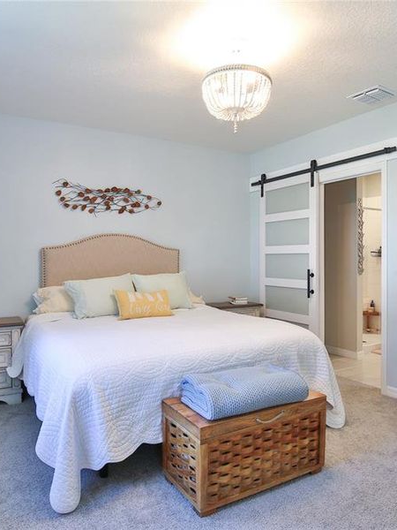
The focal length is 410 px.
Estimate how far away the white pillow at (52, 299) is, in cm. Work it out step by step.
Edges: (33, 299), (71, 299)
Real span: about 33.5 cm
Span in pixels = 71 - 33 = 38 px
Depth = focal length * real span / span in pixels = 410 * 33.5 / 38 = 361.4 cm
